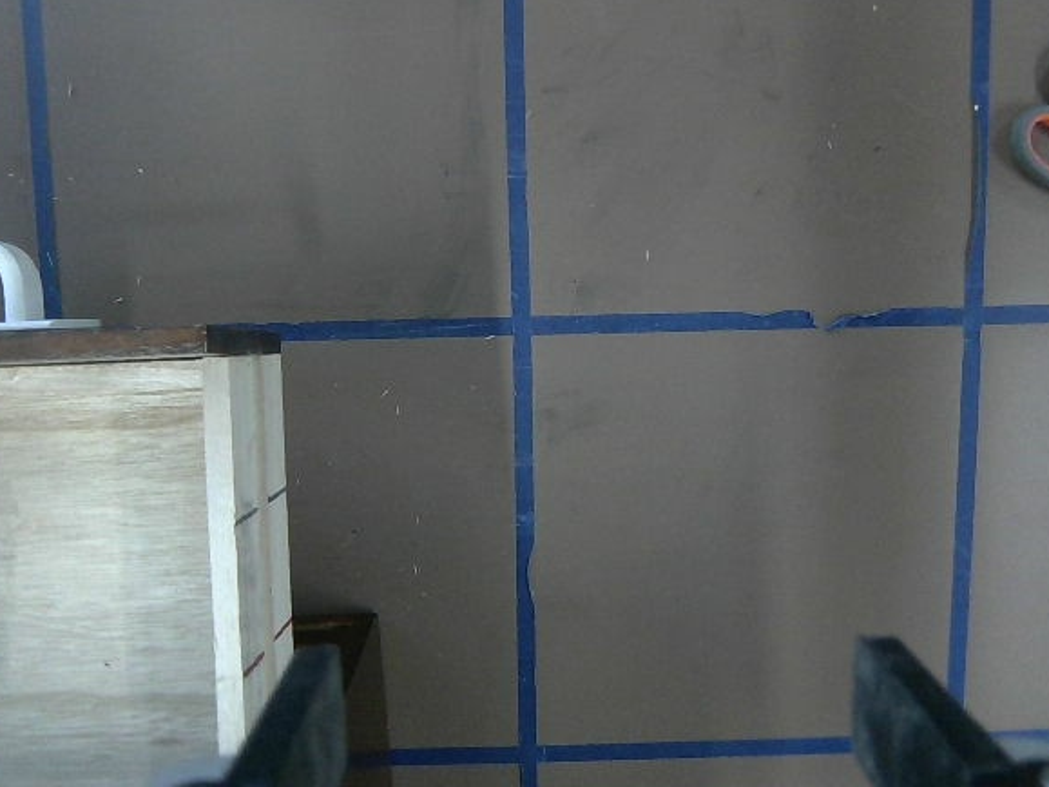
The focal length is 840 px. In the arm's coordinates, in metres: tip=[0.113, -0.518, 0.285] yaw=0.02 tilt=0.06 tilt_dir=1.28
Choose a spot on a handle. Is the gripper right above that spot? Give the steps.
Handle: pixel (8, 260)
Spot straight below the gripper: (548, 436)
Gap right in the picture ~ -0.190 m
Gap up in the picture ~ 0.089 m
Picture right, in the arm's axes = (cos(yaw), sin(yaw)) = (cos(0.02), sin(0.02)) = (1.000, 0.020)
Picture up, in the arm's axes = (-sin(yaw), cos(yaw)) = (-0.020, 1.000)
Move = gap right * picture right + gap up * picture up = -0.190 * (1.000, 0.020) + 0.089 * (-0.020, 1.000) = (-0.192, 0.085) m
New position = tip + move = (0.113, -0.518) + (-0.192, 0.085) = (-0.079, -0.433) m
Length of the move = sqrt((-0.192)**2 + 0.085**2) = 0.210 m
Lined up (within 0.02 m)? 0.210 >= 0.02, so no
